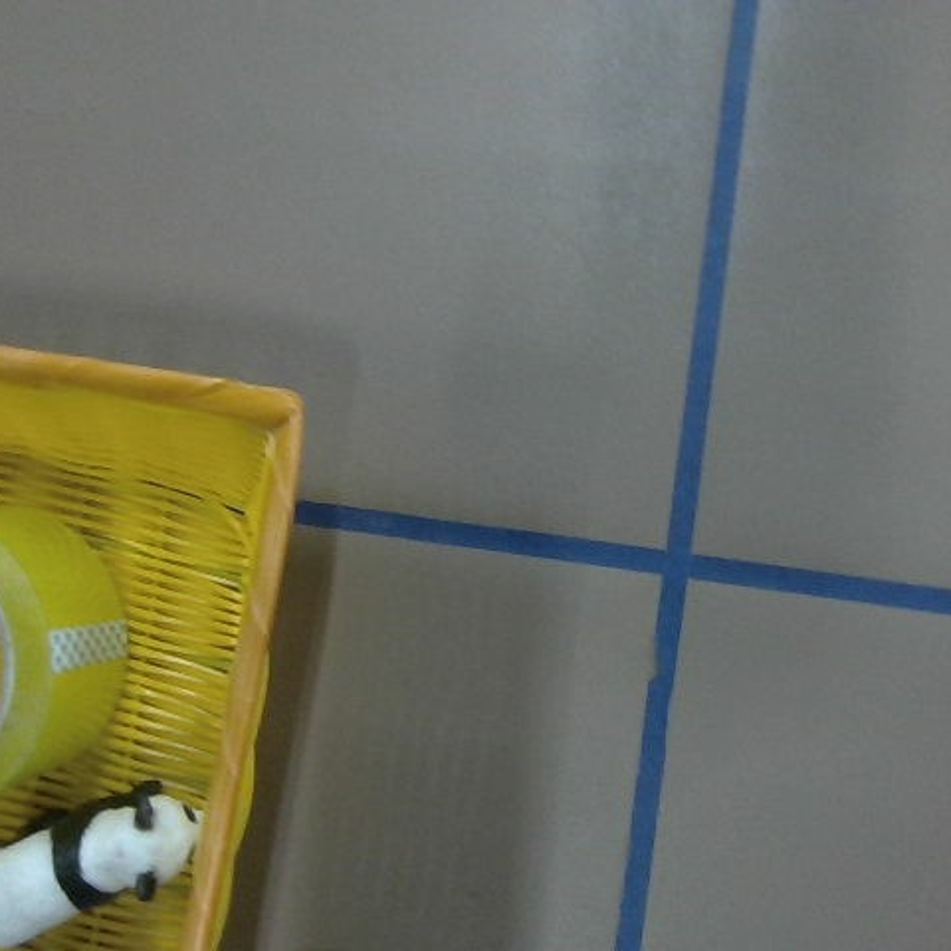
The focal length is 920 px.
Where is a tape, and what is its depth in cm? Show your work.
Location: (48, 593)
Opposite edges: (17, 508), (17, 781)
Size in the image = 781 - 508 = 273 px
Actual size ≈ 10.1 cm
Depth = focal length × actual size / size in the image = 920 × 10.1 / 273 = 34.0 cm
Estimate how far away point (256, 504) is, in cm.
35.1
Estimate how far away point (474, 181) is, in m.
0.384
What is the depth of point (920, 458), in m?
0.362
